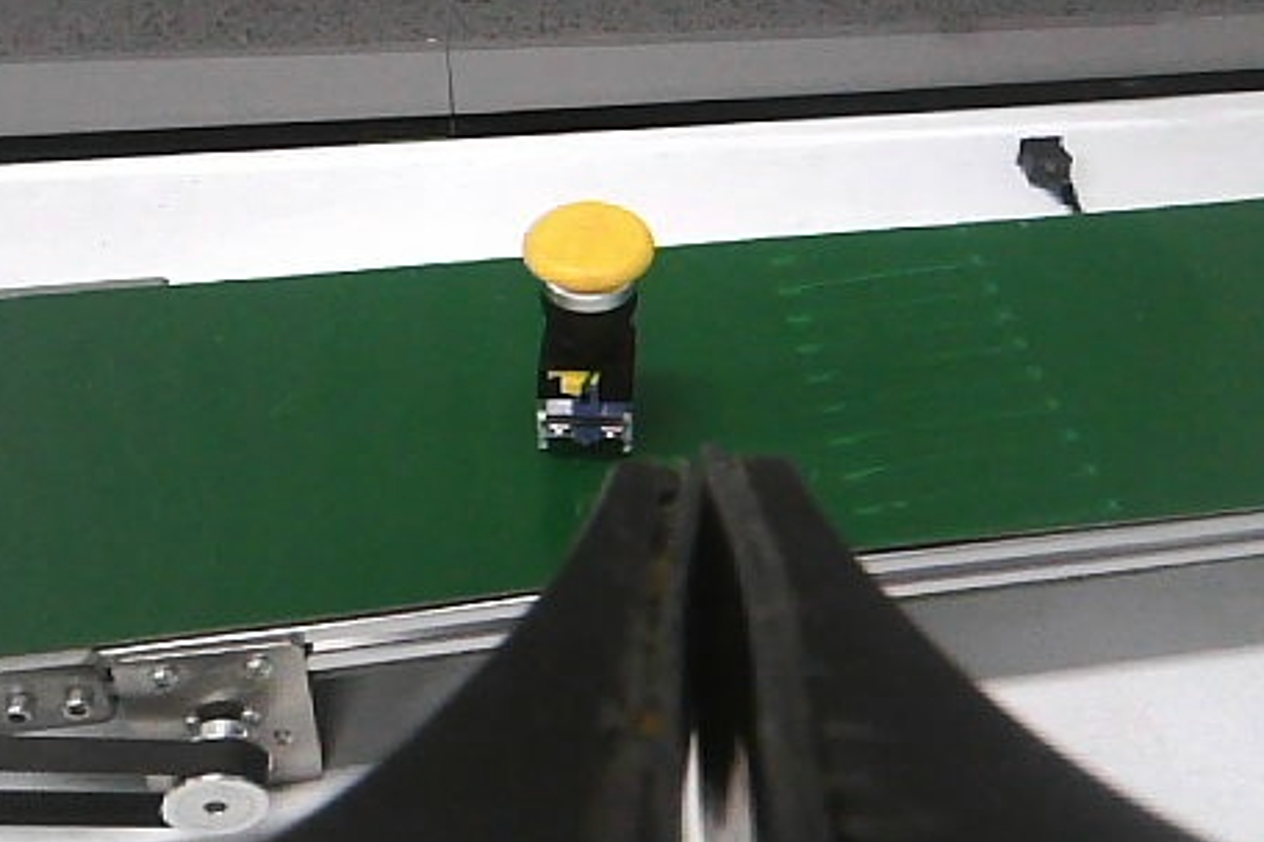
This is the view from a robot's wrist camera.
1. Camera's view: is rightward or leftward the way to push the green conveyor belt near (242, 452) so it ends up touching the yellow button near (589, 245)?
rightward
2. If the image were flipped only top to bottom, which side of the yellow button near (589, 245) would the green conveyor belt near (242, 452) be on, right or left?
left
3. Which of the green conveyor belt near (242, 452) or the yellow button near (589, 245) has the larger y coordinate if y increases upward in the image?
the yellow button
